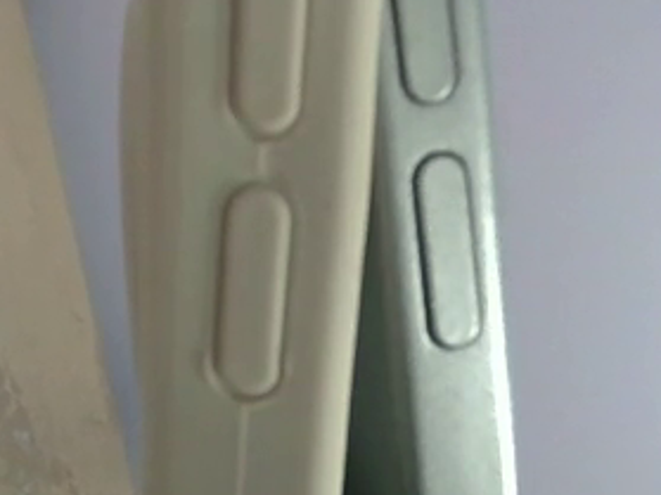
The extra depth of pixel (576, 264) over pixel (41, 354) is fourteen centimetres.
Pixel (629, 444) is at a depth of seventy-five centimetres.
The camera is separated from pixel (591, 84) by seventy-five centimetres.
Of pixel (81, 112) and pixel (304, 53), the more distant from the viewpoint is pixel (81, 112).
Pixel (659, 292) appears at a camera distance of seventy-five centimetres.
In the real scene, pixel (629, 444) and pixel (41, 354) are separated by forty-five centimetres, point to point.
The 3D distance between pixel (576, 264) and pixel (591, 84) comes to fourteen centimetres.
